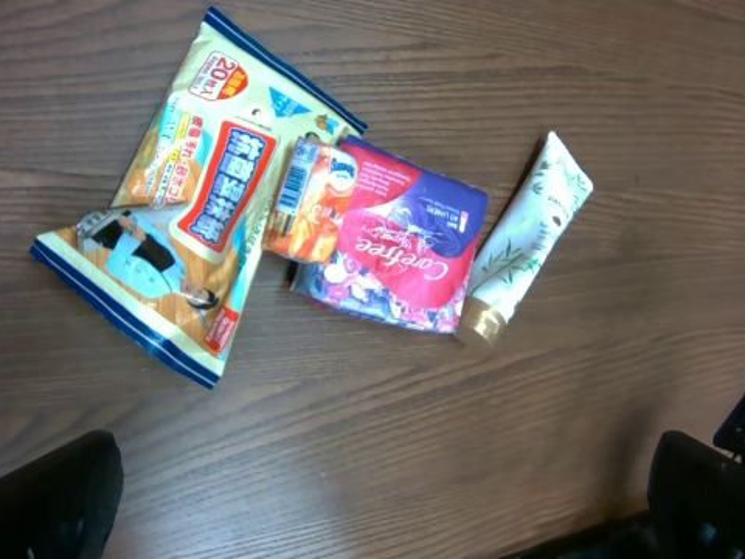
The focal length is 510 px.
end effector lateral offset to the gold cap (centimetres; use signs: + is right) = +9
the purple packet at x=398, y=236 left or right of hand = right
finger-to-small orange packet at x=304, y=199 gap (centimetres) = 24
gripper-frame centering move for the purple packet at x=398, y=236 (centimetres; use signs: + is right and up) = (+2, -6)
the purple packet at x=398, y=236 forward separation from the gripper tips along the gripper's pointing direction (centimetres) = 27
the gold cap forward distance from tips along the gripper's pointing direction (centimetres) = 29
